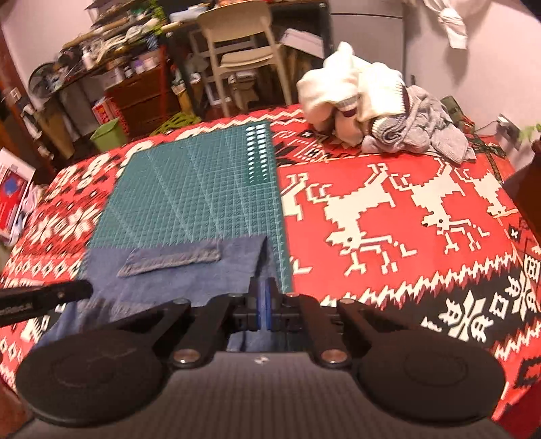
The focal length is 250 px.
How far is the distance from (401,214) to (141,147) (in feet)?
1.73

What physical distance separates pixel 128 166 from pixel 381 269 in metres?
0.48

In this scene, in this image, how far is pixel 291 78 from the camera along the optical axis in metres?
1.43

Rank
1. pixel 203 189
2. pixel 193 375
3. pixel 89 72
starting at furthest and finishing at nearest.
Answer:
pixel 89 72 > pixel 203 189 > pixel 193 375

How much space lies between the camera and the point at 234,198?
0.33 metres

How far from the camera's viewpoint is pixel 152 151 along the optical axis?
47.2 centimetres

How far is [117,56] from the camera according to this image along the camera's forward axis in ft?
4.24

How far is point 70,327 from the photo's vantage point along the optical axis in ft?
0.72

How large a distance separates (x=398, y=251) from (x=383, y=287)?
0.04m

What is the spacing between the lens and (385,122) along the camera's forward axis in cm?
29.7

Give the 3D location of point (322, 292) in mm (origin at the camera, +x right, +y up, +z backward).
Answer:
(59, -66, -222)

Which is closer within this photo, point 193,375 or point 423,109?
point 193,375

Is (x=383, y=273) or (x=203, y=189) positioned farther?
(x=203, y=189)

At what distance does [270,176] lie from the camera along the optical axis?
0.34 metres

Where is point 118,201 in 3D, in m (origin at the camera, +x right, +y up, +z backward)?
(-0.243, 0.035, -0.384)

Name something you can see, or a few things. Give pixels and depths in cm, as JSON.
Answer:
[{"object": "red patterned blanket", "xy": [406, 220], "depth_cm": 25.0}, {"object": "jeans", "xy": [189, 270], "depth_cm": 22.6}]

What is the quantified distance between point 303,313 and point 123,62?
6.633ft

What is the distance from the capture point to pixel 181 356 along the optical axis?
2.13 inches
